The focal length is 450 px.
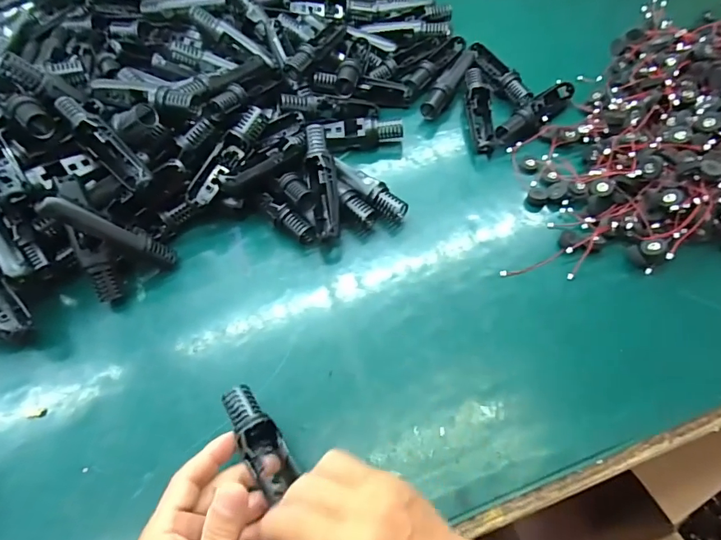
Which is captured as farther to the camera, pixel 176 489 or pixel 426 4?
pixel 426 4

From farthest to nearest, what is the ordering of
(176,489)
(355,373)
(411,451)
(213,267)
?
(213,267)
(355,373)
(411,451)
(176,489)

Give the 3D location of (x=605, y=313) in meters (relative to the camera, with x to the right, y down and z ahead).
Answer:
(0.230, 0.041, 0.421)

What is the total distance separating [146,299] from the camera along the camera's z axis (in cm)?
44.5

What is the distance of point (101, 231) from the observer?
40.0 centimetres

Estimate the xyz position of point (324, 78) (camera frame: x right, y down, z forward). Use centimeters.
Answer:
(-4.3, -23.3, 54.2)

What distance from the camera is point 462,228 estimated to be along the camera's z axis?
48.1 cm

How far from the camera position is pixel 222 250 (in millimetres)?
480

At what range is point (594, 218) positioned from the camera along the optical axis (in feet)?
1.502

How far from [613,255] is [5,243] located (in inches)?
22.80

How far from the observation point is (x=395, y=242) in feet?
1.583

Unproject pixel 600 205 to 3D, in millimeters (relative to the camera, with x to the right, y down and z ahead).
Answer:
(247, -67, 461)

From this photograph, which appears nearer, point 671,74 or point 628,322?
point 628,322

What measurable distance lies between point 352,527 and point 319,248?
0.284 metres

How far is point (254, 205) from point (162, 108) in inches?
5.21

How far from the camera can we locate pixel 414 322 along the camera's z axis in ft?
1.388

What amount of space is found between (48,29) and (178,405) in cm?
60.6

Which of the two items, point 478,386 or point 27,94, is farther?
point 27,94

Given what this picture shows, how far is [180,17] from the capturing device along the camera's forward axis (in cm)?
57.0

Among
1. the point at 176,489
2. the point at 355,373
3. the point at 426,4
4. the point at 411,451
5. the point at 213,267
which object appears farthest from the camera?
the point at 426,4

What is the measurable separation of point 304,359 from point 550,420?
0.712 ft

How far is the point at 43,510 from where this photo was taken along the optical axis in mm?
357

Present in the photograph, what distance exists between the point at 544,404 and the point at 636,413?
7.5cm
